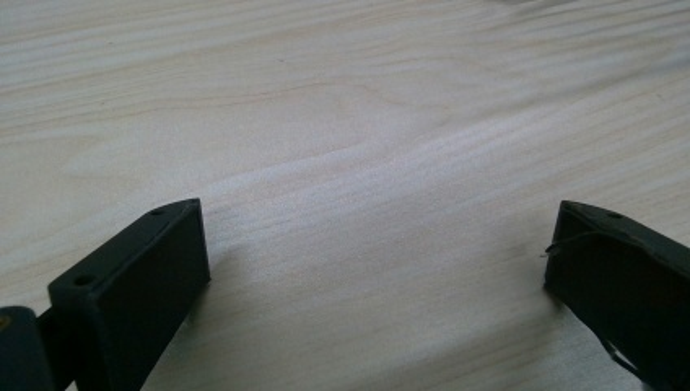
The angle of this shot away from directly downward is 25°.
